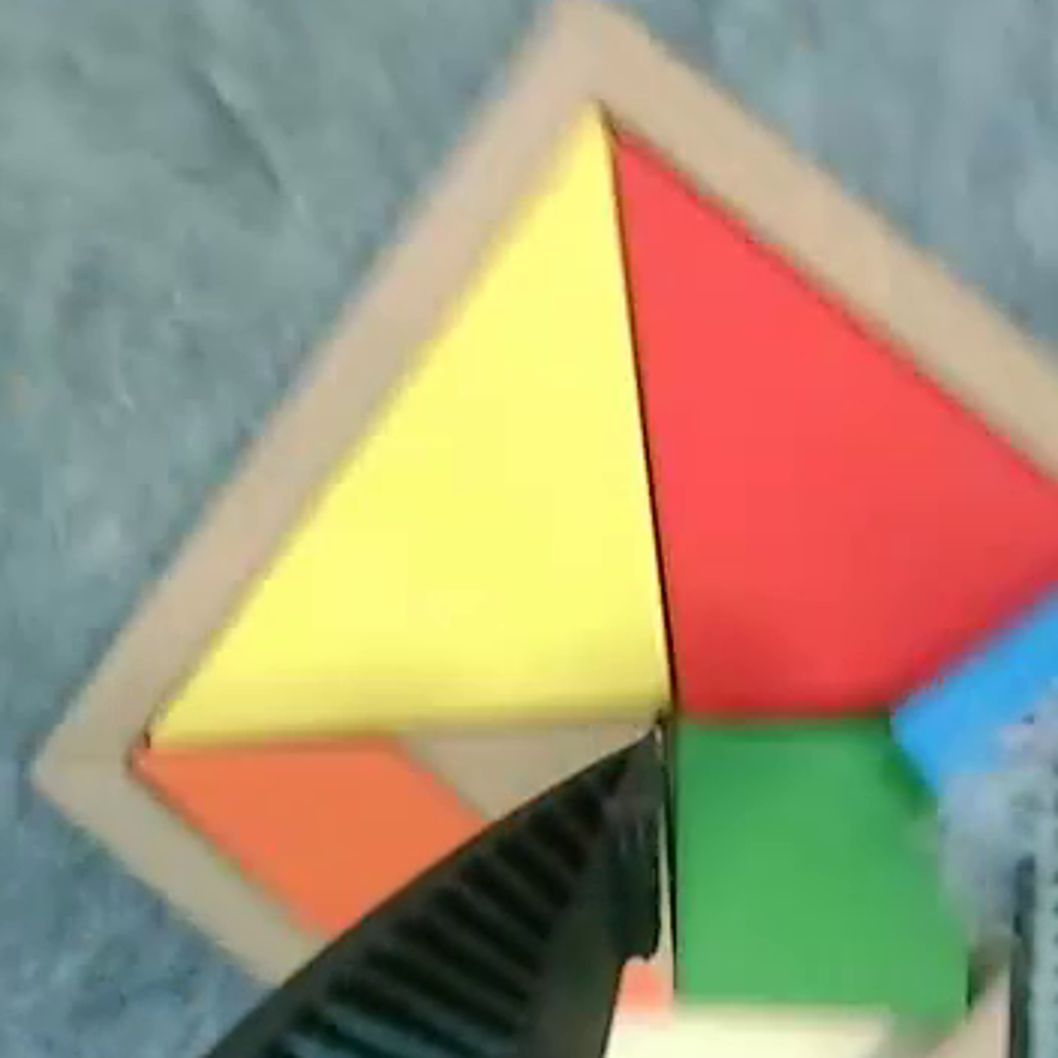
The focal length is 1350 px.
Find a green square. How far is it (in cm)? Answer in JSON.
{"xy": [804, 867], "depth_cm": 16.7}
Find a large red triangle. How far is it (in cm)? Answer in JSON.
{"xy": [849, 503], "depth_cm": 16.2}
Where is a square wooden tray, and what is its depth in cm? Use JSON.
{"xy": [100, 764], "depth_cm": 17.9}
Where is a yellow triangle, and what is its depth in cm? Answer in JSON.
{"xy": [461, 524], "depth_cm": 16.9}
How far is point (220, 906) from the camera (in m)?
0.18
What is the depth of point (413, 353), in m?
0.17
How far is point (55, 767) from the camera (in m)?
0.18
